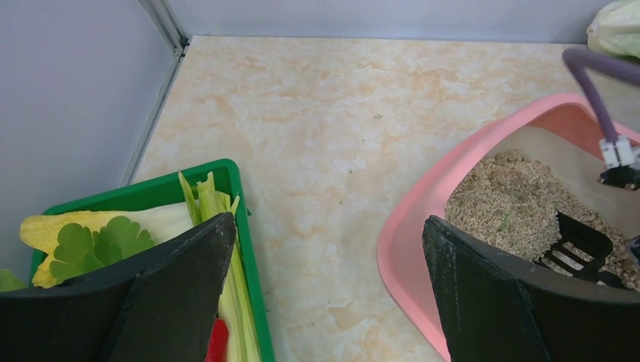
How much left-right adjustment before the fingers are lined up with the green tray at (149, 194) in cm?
21.9 to the left
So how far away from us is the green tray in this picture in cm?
40.4
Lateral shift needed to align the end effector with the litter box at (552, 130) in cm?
25.7 to the right
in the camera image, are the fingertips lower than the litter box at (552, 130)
yes
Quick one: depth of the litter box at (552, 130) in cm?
36.6
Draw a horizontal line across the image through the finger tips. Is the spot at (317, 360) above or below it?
below
